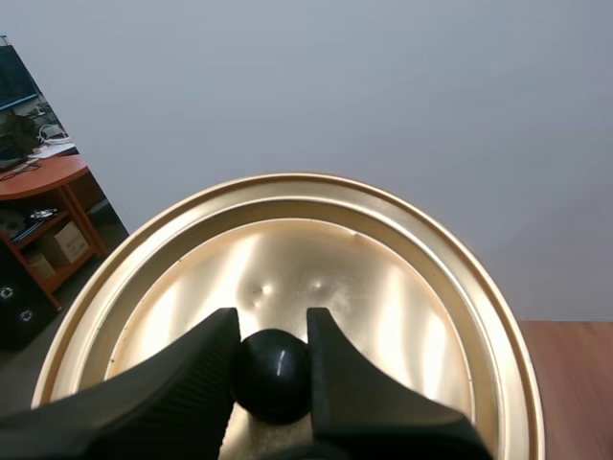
Tell me the distance between the camera and the spot at pixel 287,386. Report lengths in centimeters. Round it.
11 centimeters
Depth reading at the spot at pixel 493,237? Report lengths in centimeters. Round it.
48 centimeters
Which one's further back, the spot at pixel 17,161 or the spot at pixel 596,47?
the spot at pixel 17,161
What's the range from the camera to the spot at pixel 115,368? Report lengths in centimeters. Round it.
15 centimeters
does the camera sit more than 24 centimeters from the spot at pixel 250,84
Return a boolean.
true
